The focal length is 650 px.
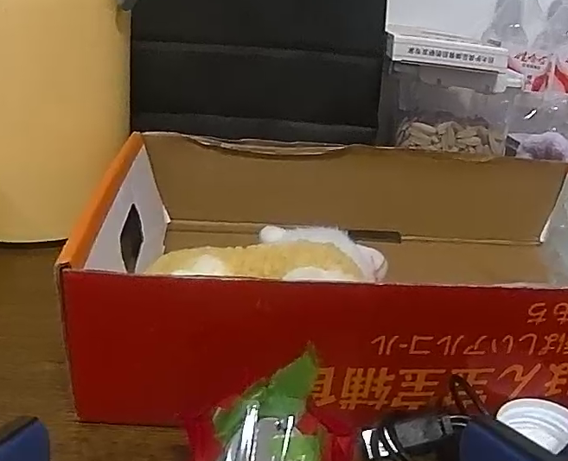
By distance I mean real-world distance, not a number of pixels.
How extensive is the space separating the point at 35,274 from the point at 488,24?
0.518 meters

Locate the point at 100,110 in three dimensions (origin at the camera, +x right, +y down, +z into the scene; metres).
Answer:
(-0.122, -0.082, 0.416)

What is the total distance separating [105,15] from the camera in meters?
0.395

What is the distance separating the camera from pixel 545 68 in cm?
60.8

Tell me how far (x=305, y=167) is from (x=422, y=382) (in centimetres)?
22.7

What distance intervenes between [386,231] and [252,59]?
189 mm

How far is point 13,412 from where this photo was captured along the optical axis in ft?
0.822

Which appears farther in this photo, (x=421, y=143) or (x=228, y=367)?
(x=421, y=143)

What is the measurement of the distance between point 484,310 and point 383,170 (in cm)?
22.6

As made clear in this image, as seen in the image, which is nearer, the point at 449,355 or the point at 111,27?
the point at 449,355

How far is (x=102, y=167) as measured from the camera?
42.8cm

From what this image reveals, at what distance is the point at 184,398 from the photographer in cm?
24.5

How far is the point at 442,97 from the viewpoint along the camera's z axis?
1.745 feet

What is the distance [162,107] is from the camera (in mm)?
545

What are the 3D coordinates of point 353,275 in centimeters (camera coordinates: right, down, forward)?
(2.8, 1.8, 26.1)

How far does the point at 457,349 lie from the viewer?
24.5cm

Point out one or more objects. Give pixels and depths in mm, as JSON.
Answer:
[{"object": "yellow thermos", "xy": [41, 66], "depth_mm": 380}]

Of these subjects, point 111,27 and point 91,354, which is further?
point 111,27
